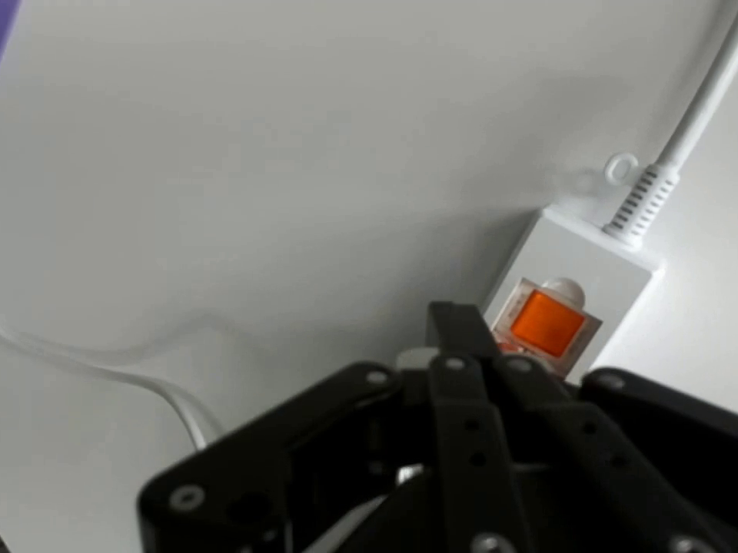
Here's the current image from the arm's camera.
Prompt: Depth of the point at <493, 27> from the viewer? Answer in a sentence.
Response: The distance from the camera to the point at <493, 27> is 9.8 in.

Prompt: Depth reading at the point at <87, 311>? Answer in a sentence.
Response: The distance between the lens and the point at <87, 311> is 15.8 in.

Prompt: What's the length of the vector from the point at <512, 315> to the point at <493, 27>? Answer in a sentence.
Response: The Euclidean distance from the point at <512, 315> to the point at <493, 27> measures 5.0 in.

